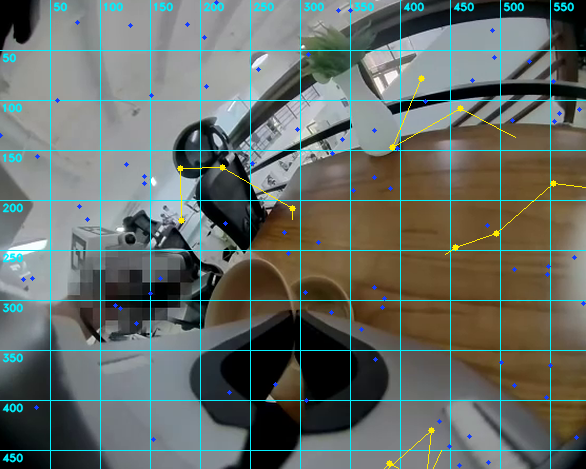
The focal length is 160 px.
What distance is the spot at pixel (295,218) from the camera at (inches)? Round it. 17
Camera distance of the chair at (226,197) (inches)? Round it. 24
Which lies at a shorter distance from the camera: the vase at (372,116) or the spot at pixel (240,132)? vase at (372,116)
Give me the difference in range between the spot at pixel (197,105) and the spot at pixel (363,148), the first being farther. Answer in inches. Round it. 119
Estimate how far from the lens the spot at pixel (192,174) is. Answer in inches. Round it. 19
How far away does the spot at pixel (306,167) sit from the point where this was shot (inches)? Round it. 23
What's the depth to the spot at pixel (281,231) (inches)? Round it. 17
